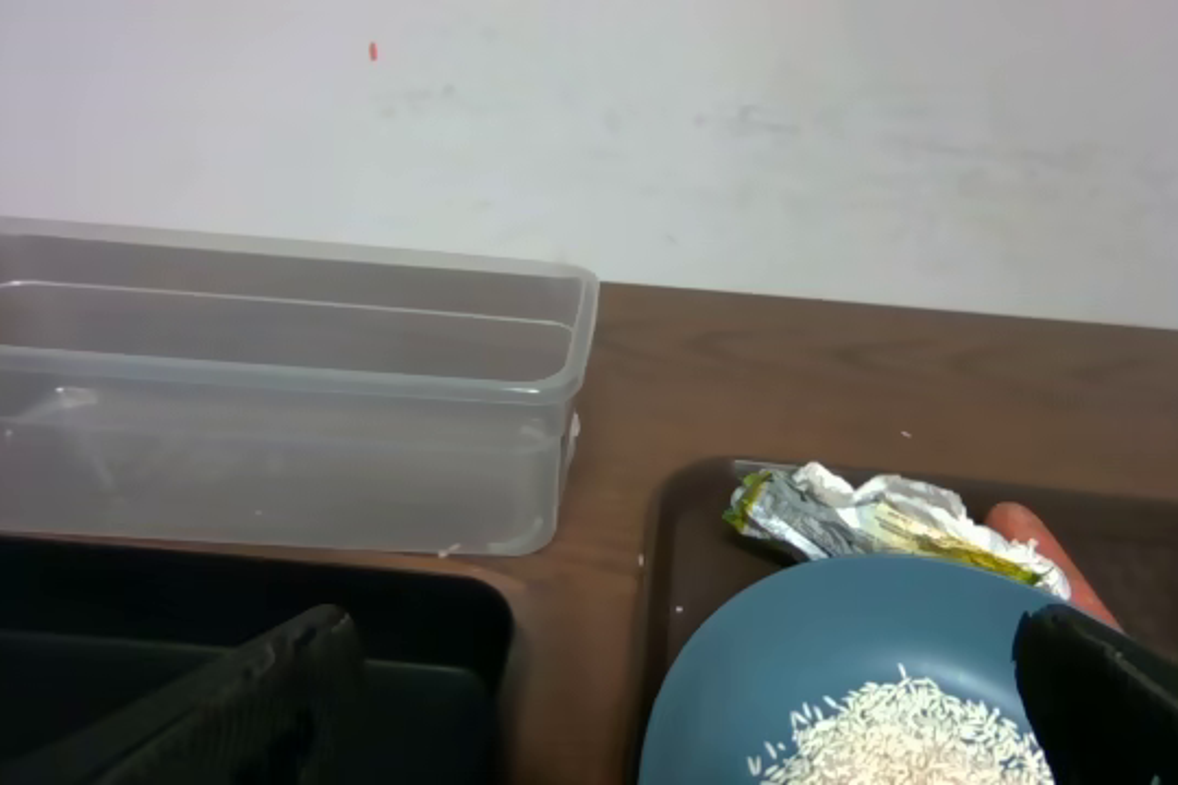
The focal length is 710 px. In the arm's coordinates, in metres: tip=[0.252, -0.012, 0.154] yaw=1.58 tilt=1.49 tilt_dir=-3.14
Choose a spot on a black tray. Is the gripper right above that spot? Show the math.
Black tray: at (107, 613)
Going straight down, the gripper lands: below the image
Gap right in the image ≈ -0.202 m
Gap up in the image ≈ 0.120 m
Image right, in the arm's axes = (cos(yaw), sin(yaw)) = (cos(1.58), sin(1.58)) = (-0.009, 1.000)
Image up, in the arm's axes = (-sin(yaw), cos(yaw)) = (-1.000, -0.009)
Move = gap right * image right + gap up * image up = -0.202 * (-0.009, 1.000) + 0.120 * (-1.000, -0.009) = (-0.118, -0.203) m
Target = tip + move = (0.252, -0.012) + (-0.118, -0.203) = (0.134, -0.215) m
Length of the move = sqrt((-0.118)^2 + (-0.203)^2) = 0.235 m
Lined up (within 0.02 m)? 0.235 >= 0.02, so no
